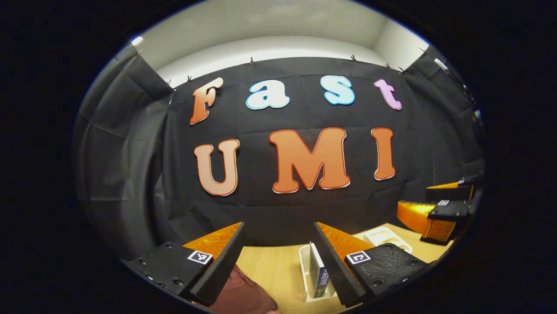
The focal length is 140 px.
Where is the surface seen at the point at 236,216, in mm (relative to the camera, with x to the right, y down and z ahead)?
(-219, 337, 665)

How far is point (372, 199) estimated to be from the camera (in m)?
0.606

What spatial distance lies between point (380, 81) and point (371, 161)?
66.7 cm

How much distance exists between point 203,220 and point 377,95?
1.389 meters

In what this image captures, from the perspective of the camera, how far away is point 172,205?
0.657 m

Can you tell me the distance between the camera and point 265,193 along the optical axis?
654mm

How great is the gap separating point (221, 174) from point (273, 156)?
11.34 inches

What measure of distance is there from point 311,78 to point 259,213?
2.936 feet

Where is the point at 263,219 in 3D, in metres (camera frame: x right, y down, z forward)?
(-0.069, 0.343, 0.656)

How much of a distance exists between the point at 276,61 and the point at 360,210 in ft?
3.660

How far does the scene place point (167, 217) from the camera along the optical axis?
59.8 cm

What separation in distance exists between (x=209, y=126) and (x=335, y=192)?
775 millimetres

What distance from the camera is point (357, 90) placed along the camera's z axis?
636mm

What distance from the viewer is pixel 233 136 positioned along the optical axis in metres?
0.673

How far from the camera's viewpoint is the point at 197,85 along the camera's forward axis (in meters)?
0.719

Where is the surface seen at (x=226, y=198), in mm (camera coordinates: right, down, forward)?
(-266, 228, 671)

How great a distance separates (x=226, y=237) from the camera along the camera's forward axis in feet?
0.332

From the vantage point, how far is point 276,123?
0.662m
